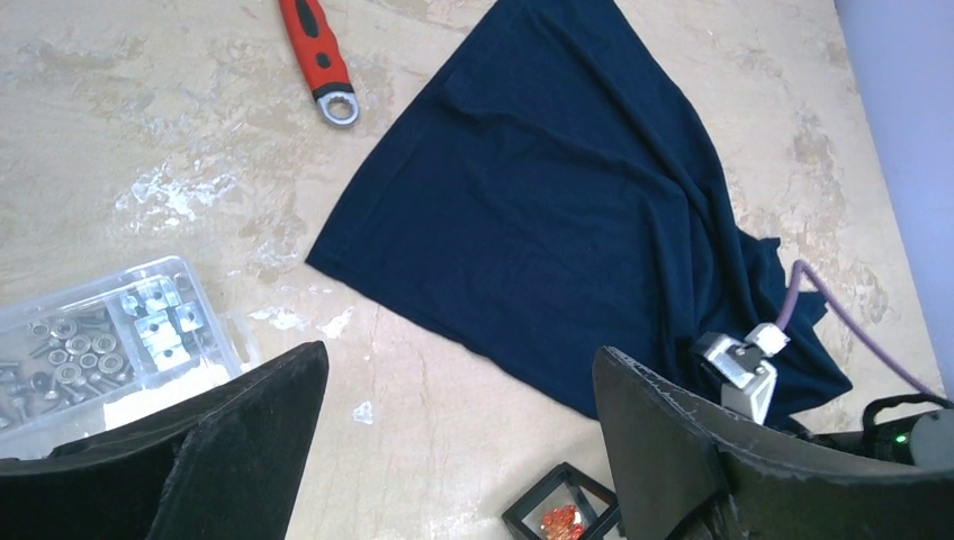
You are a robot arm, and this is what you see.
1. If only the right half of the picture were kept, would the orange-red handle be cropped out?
Yes.
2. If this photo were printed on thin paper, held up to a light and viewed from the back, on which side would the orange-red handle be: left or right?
Right.
